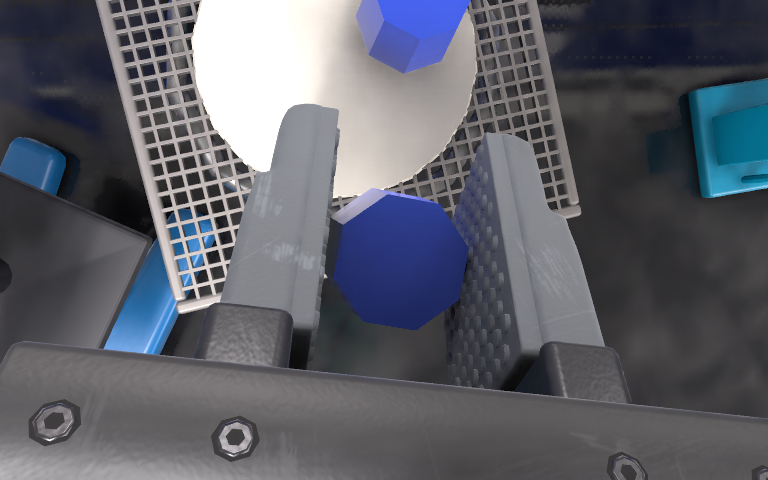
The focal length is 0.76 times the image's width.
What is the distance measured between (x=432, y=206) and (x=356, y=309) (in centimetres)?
2.4

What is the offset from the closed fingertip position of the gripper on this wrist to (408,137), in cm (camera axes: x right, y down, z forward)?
(0.5, -2.1, 5.7)

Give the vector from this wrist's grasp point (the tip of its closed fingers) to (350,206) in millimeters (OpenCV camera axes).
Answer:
(-10, 4, -5)

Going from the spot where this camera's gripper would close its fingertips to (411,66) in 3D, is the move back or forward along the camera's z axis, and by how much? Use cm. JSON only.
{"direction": "forward", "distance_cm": 3.6}

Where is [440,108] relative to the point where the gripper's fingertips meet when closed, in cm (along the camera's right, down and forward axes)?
(1.6, -3.1, 5.8)

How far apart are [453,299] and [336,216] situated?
1.24 inches

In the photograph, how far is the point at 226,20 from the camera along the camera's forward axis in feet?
0.590

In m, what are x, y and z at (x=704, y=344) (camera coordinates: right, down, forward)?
(0.229, 0.075, 0.419)

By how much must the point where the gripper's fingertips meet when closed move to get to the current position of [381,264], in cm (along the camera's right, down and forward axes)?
(-0.3, 1.6, -2.2)

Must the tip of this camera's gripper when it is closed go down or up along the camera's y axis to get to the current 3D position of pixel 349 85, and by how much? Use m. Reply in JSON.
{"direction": "up", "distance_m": 0.037}

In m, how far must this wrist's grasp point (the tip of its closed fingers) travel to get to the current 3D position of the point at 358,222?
0.026

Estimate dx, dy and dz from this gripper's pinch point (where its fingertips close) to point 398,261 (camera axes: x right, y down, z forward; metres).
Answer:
(0.000, 0.016, -0.022)

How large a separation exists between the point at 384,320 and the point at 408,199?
0.075 feet

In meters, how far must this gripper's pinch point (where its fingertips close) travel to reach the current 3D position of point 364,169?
0.057

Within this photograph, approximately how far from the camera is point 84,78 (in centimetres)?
36.4

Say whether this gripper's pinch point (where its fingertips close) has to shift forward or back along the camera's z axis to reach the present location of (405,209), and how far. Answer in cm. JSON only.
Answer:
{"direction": "back", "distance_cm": 2.2}

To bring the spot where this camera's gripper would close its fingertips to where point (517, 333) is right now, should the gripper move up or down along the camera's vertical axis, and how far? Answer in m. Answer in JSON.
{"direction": "down", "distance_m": 0.025}

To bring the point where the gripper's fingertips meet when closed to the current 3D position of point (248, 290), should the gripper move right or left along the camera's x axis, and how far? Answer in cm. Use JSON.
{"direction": "left", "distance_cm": 2.1}

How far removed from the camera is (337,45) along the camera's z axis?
7.24 inches

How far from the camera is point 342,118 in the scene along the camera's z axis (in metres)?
0.185
